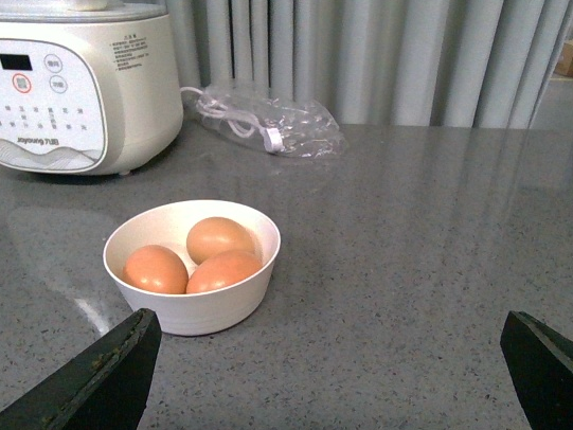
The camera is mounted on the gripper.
nearer the camera? pixel (115, 17) or pixel (261, 240)
Answer: Pixel (261, 240).
I'd like the distance from the camera to pixel (226, 265).
Answer: ~27.2 centimetres.
Would pixel (399, 393) be farther from the viewpoint than pixel (106, 107)? True or false?
Answer: False.
Please tell me the depth of pixel (225, 115) as seen from the camera.
Answer: ~63.2 centimetres.
How far does pixel (483, 292) lie from the point of view of this shot?
Answer: ~31.9 centimetres.
Checking: how far is pixel (261, 240) from pixel (106, 107)?
Answer: ~22.9 centimetres.
